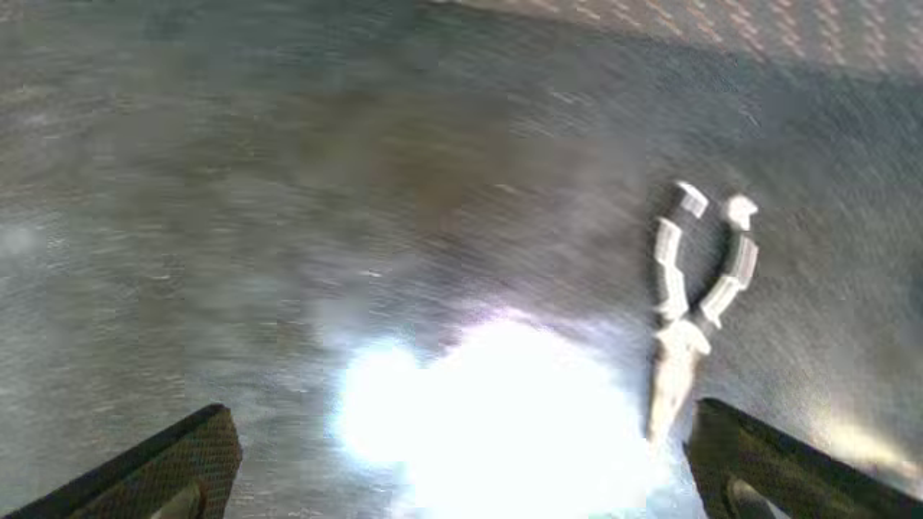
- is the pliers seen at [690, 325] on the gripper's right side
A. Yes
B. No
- A.
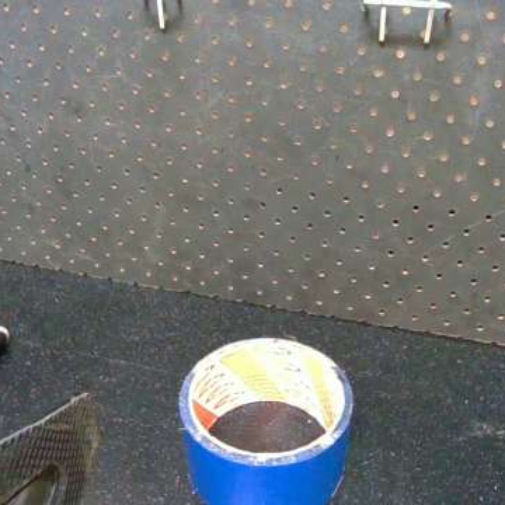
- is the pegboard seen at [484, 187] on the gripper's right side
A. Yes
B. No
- A.
